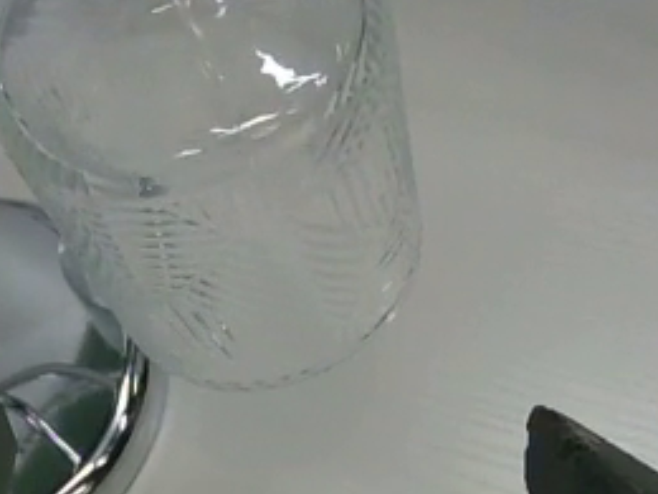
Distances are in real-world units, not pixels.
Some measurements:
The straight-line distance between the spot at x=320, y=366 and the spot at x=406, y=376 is 0.164 meters.
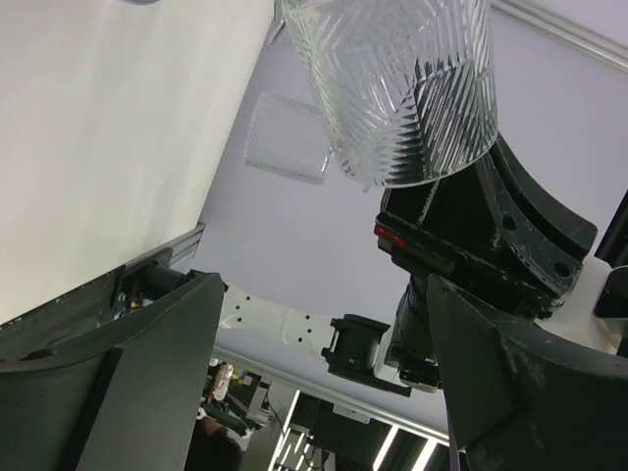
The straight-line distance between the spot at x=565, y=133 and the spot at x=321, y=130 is 0.822 meters.
